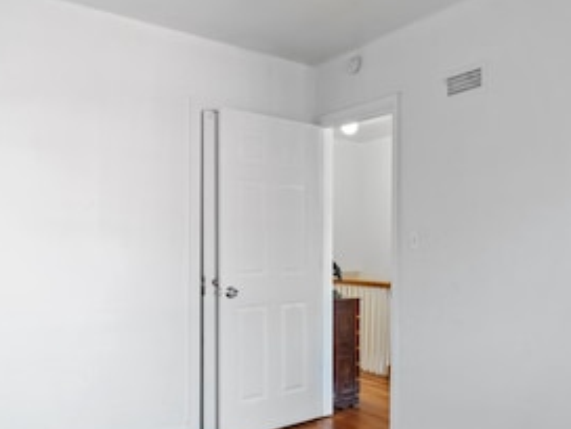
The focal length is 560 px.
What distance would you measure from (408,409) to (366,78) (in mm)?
2128

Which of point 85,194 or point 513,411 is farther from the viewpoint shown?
point 85,194

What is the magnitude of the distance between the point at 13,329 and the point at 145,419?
92 centimetres

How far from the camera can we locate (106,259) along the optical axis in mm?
3421

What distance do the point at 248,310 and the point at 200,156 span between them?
41.0 inches

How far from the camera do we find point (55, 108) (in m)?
3.33

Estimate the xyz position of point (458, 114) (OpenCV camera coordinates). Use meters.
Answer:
(0.96, -0.54, 3.02)

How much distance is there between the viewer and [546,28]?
8.50ft

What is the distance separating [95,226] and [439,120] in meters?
2.05

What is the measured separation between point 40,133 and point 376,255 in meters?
4.08

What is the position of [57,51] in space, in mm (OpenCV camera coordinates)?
(-1202, -866, 3349)

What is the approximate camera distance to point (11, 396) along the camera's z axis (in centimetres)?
311

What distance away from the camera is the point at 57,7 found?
337cm

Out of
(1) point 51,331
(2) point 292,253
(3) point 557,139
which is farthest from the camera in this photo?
(2) point 292,253

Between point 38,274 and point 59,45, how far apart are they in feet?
4.11

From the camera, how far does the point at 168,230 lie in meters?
3.64

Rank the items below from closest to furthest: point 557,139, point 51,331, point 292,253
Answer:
point 557,139
point 51,331
point 292,253

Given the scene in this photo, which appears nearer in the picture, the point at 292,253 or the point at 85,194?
the point at 85,194

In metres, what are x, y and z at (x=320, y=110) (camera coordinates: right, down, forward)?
(0.29, -0.75, 4.22)

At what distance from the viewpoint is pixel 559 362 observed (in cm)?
241

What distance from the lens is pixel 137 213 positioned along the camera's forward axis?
11.6 ft

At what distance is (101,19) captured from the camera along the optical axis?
348 cm

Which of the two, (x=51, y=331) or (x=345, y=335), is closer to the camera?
(x=51, y=331)
